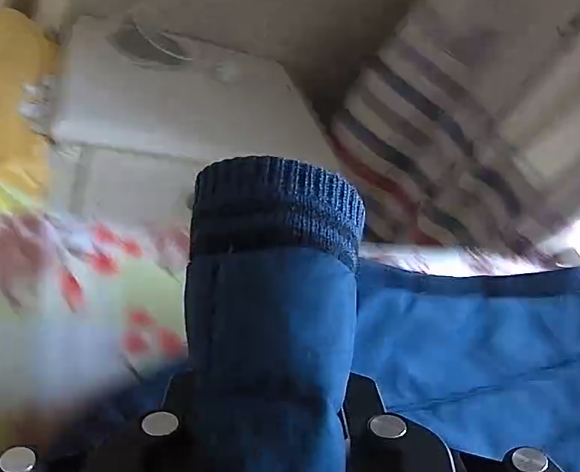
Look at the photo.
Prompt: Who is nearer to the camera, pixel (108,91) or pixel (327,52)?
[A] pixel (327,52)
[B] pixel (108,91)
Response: [B] pixel (108,91)

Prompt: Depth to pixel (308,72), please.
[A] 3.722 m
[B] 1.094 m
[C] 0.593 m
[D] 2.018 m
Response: [B] 1.094 m

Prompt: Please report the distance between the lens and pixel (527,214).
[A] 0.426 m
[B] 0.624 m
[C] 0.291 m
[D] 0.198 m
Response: [B] 0.624 m

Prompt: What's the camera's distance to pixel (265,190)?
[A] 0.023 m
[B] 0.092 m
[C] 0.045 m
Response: [B] 0.092 m

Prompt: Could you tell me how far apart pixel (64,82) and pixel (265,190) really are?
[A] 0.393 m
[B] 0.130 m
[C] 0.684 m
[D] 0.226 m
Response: [C] 0.684 m

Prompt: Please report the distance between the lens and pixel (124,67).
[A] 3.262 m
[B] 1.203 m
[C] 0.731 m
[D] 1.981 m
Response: [C] 0.731 m

